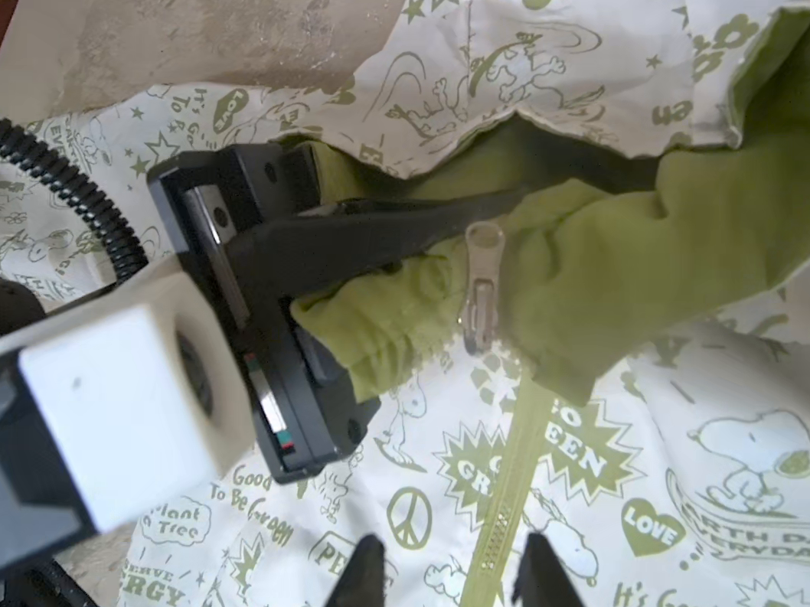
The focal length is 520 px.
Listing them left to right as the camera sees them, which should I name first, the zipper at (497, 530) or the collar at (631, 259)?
The zipper.
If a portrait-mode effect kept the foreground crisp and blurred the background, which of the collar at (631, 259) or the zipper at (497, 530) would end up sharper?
The collar.
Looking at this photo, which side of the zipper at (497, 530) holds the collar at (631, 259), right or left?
Right.
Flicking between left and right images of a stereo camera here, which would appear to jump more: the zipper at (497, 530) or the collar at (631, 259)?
The collar.
